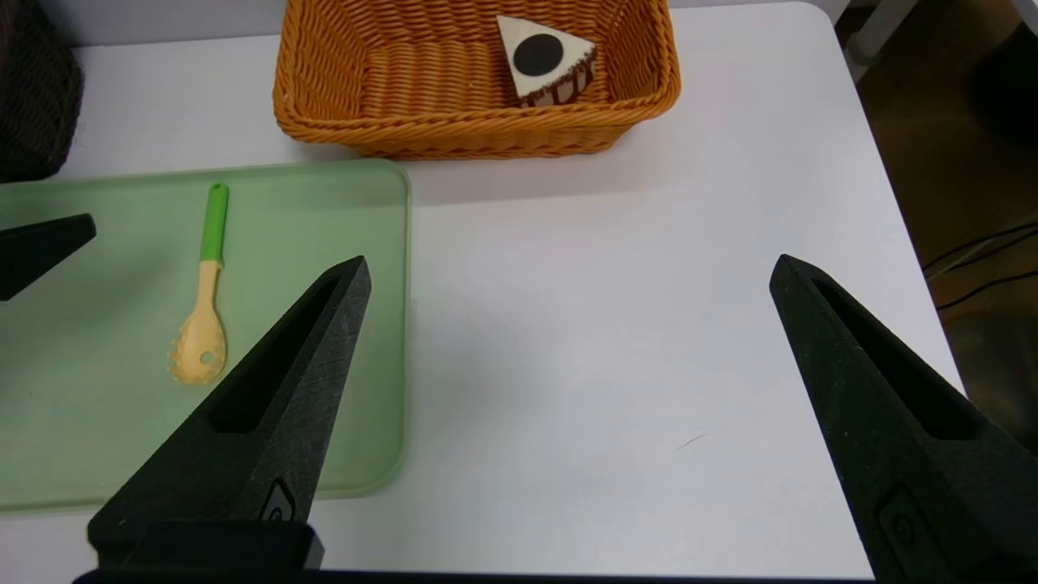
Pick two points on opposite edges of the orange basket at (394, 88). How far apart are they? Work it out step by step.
Physical size ≈ 29.6 cm
Edges: (276, 79), (679, 79)
Size in the image = 679 − 276 = 403 px
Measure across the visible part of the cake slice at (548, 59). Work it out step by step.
Physical size ≈ 6.8 cm
Edges: (509, 61), (595, 57)
Size in the image = √((595 − 509)² + (61 − 57)²) = 86 px
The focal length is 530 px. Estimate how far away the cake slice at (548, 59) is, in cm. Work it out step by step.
Depth = focal length × physical size / size in the image = 530 × 6.8 / 86 = 41.9 cm
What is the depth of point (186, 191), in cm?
45.4
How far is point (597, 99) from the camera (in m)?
0.46
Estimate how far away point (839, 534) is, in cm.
34.4
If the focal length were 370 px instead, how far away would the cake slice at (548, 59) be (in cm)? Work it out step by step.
Depth = focal length × physical size / size in the image = 370 × 6.8 / 86 = 29.3 cm
